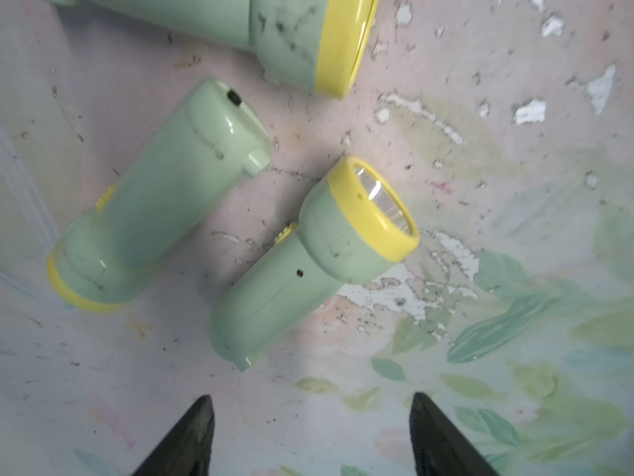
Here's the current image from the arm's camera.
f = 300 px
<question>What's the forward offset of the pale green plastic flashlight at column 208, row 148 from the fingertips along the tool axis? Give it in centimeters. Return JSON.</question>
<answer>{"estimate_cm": 5.0}</answer>
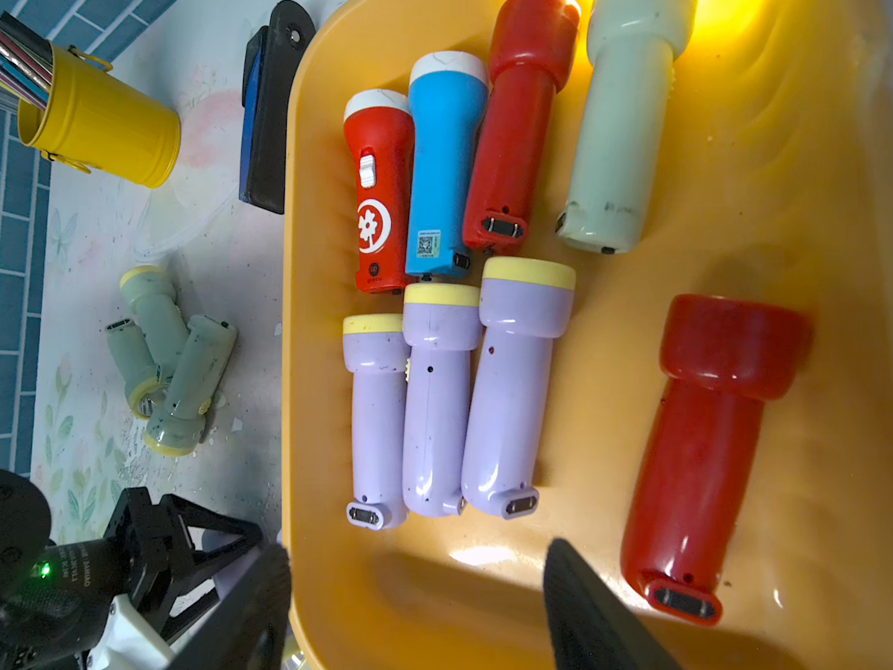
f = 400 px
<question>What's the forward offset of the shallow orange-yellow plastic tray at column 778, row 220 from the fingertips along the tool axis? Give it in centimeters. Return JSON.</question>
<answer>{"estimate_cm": 11.7}</answer>
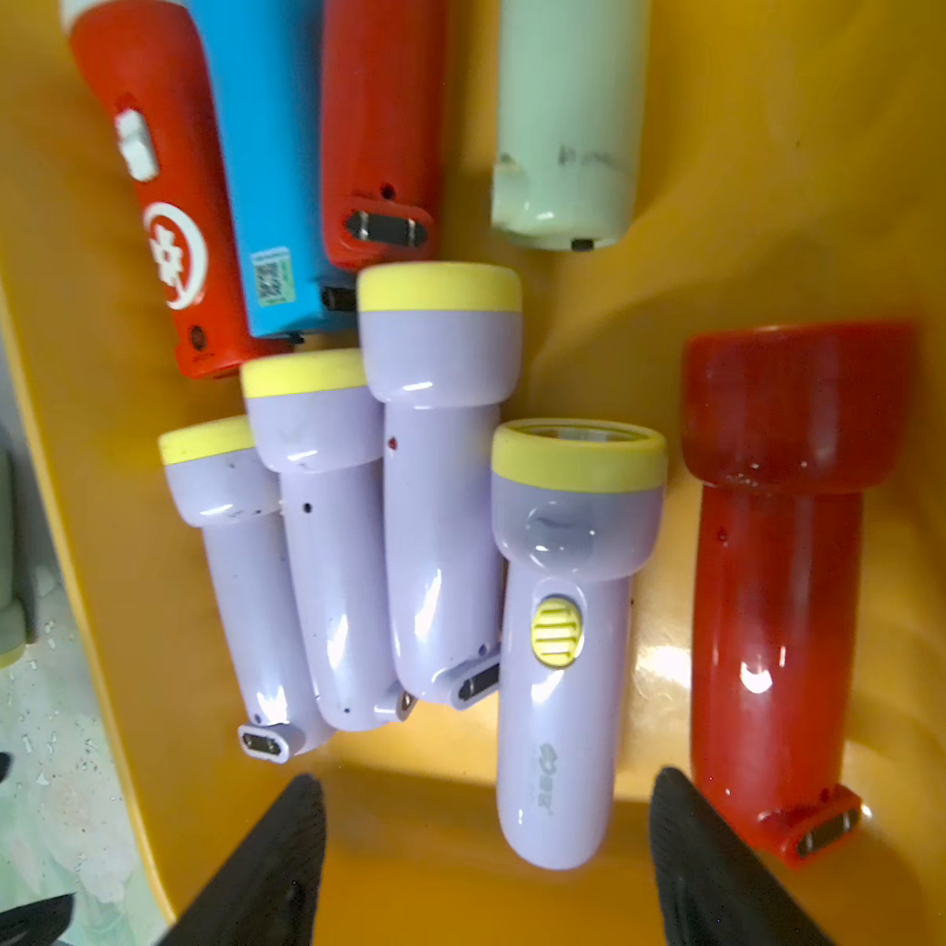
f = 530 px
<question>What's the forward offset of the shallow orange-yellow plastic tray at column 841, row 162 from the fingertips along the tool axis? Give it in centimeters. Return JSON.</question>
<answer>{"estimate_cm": 9.0}</answer>
